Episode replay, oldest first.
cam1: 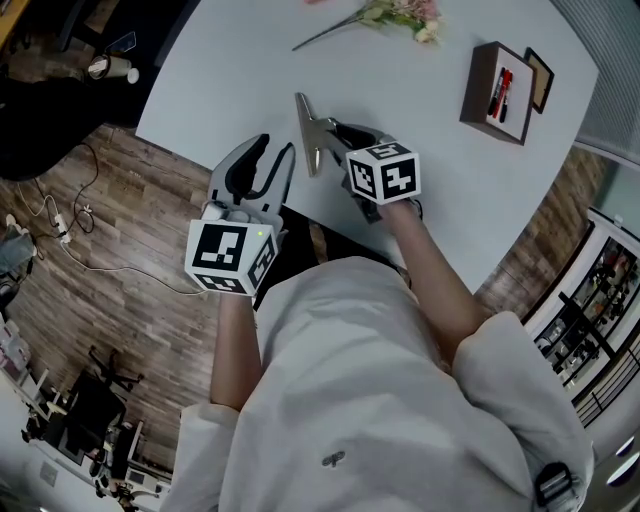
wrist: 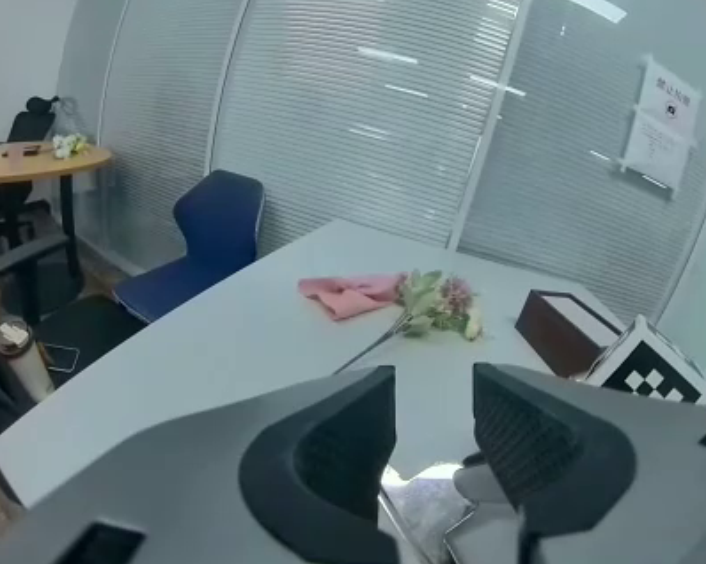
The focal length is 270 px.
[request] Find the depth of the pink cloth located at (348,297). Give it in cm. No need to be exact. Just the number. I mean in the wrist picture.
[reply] 51
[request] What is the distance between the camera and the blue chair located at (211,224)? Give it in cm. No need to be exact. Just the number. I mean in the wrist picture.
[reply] 105
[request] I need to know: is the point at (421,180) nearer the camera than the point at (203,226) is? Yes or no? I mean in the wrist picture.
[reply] yes
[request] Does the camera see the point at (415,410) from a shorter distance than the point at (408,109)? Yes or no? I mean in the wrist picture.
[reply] yes
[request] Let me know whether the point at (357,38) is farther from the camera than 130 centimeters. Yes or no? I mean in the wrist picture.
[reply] no
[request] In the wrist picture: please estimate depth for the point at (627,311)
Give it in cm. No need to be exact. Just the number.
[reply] 79
